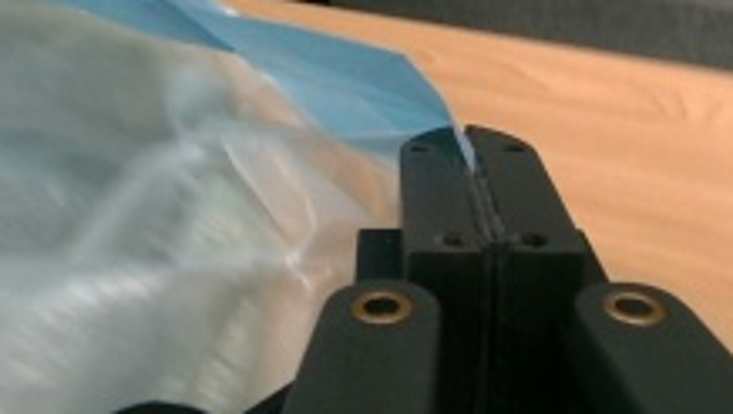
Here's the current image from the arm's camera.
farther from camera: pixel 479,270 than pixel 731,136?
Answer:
no
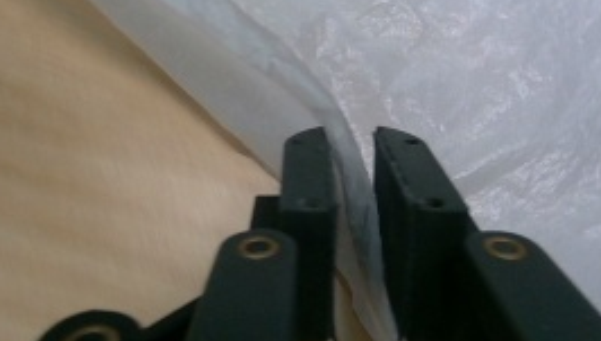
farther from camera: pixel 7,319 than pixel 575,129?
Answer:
no
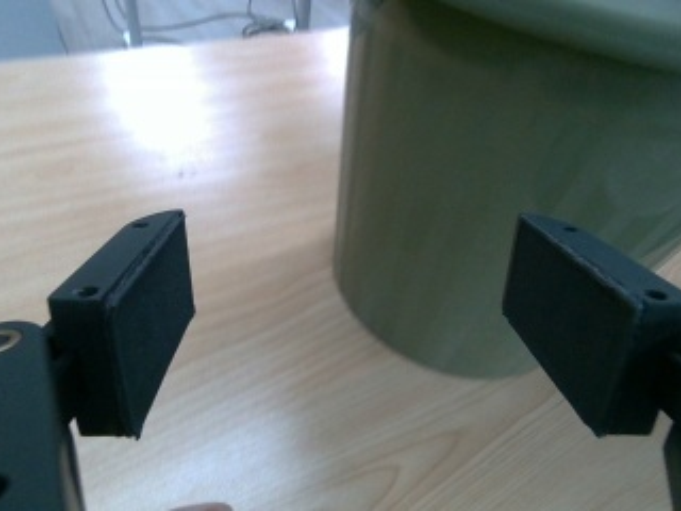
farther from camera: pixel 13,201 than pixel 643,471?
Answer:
yes
